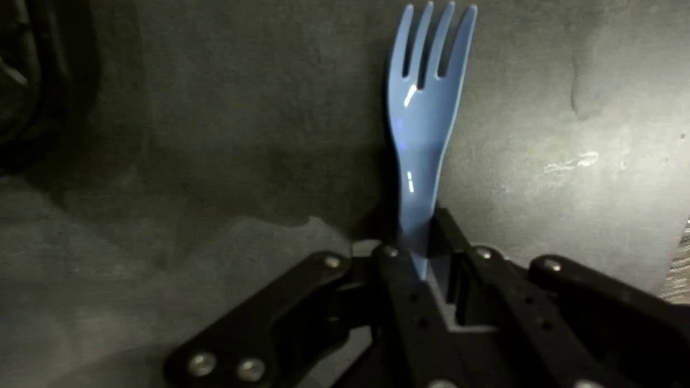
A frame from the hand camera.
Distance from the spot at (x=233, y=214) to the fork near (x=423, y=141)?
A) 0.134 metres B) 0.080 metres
B) 0.080 metres

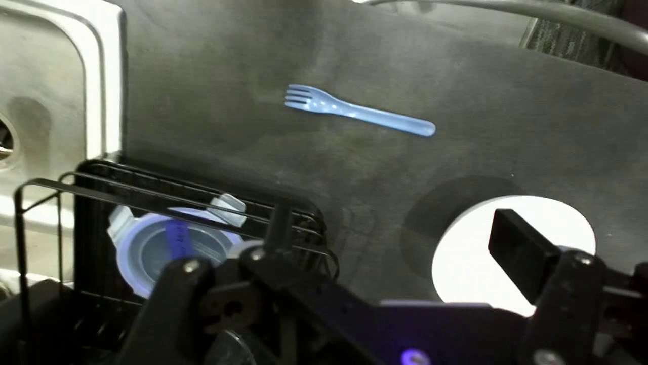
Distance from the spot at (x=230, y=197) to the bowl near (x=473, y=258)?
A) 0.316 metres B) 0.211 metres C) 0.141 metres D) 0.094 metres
A) 0.316 metres

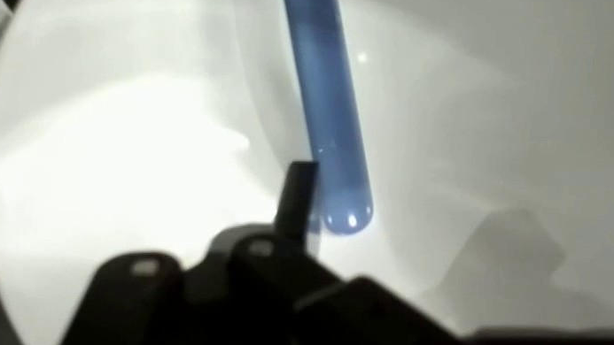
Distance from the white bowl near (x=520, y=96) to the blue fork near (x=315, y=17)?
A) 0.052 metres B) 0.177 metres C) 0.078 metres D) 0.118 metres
C) 0.078 metres

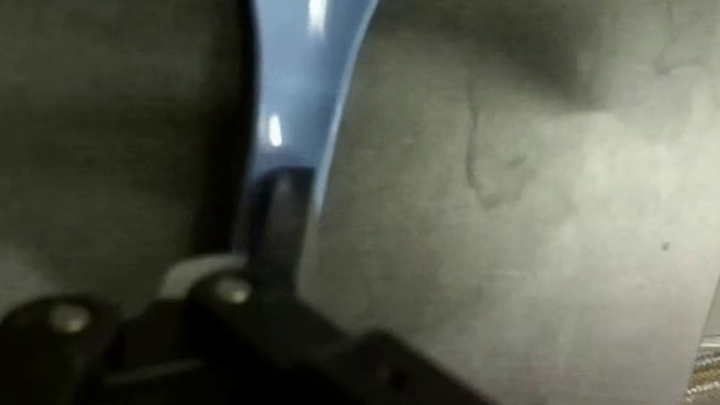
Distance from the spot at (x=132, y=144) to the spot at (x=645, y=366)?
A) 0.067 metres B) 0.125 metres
B) 0.125 metres

